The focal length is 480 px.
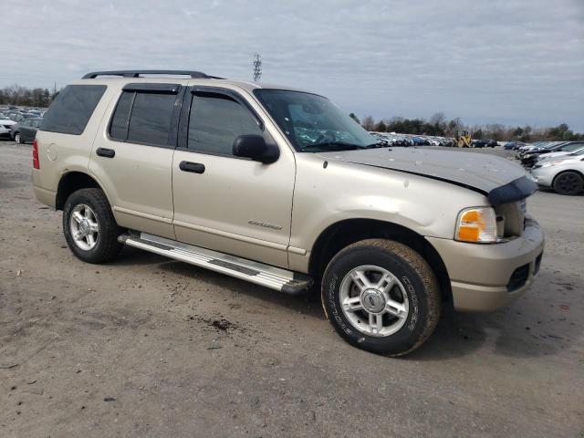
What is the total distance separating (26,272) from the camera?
4.91m

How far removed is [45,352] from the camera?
3299 millimetres

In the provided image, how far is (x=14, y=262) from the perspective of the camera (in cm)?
520

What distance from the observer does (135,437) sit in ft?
8.14

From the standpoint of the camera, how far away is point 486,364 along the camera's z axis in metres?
3.40

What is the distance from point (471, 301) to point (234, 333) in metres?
1.74

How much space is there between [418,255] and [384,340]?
648mm

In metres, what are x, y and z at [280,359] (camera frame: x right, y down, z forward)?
(-0.08, 0.97, 3.35)

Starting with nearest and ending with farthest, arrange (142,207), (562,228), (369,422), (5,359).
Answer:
(369,422) → (5,359) → (142,207) → (562,228)

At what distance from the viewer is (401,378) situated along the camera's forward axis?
3164mm

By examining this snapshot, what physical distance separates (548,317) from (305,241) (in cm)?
234

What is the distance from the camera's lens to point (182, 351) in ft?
11.1

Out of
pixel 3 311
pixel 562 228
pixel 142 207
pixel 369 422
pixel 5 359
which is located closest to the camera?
pixel 369 422

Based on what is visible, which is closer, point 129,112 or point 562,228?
point 129,112

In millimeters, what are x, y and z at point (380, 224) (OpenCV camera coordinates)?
(636, 42, 3459)

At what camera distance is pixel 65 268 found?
5086 mm

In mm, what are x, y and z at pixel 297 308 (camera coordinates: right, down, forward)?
(44, 796, 4285)

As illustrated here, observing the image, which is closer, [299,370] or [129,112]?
[299,370]

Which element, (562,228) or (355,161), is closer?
(355,161)

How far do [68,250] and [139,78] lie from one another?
227 cm

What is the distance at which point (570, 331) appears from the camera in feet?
13.1

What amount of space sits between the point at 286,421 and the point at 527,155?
76.5 feet

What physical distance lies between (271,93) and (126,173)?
64.0 inches
